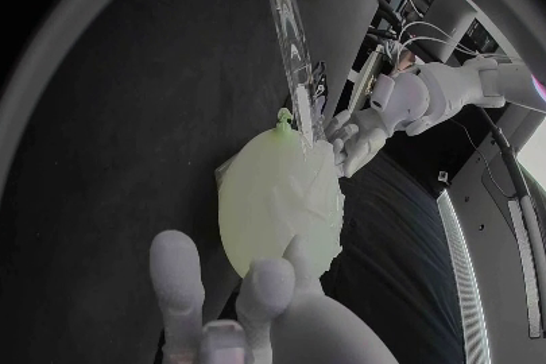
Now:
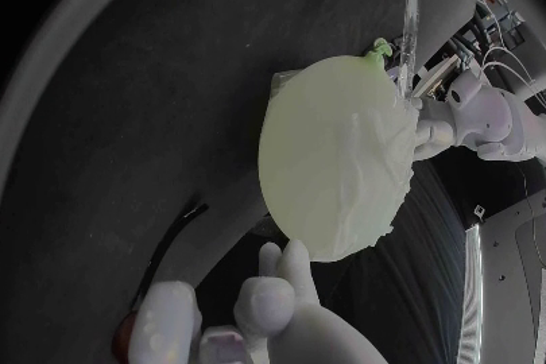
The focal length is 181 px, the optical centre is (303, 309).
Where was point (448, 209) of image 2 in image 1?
[413, 188]
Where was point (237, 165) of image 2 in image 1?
[208, 248]
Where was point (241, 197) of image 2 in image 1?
[218, 269]
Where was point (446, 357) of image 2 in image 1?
[451, 326]
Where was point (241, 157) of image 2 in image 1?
[209, 240]
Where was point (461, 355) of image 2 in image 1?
[465, 316]
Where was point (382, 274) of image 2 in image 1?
[366, 278]
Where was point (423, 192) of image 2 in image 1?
[385, 183]
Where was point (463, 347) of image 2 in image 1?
[464, 308]
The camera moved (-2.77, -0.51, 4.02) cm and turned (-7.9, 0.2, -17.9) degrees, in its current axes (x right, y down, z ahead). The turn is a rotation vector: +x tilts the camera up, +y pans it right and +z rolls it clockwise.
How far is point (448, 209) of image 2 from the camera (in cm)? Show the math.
Same point in image 1: (413, 188)
Lens distortion: too large to triangulate
Depth ≈ 172.4 cm
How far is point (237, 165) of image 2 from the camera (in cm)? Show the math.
Same point in image 1: (208, 248)
Lens distortion: too large to triangulate
Depth ≈ 17.8 cm
